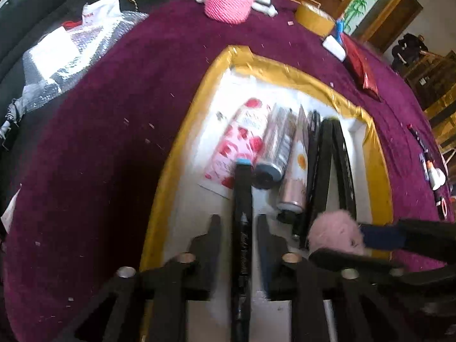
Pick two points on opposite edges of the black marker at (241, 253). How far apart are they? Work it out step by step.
Real size ≈ 1.3 cm
Opposite edges: (231, 253), (252, 253)
Size in pixels = 252 − 231 = 21 px
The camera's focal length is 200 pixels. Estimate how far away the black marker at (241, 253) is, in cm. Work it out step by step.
Depth = focal length × real size ÷ size in pixels = 200 × 1.3 ÷ 21 = 12.4 cm
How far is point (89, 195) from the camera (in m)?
0.119
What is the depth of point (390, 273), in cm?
6.2
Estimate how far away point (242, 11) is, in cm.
24.4
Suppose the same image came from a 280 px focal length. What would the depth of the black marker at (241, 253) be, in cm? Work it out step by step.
Depth = focal length × real size ÷ size in pixels = 280 × 1.3 ÷ 21 = 17.3 cm
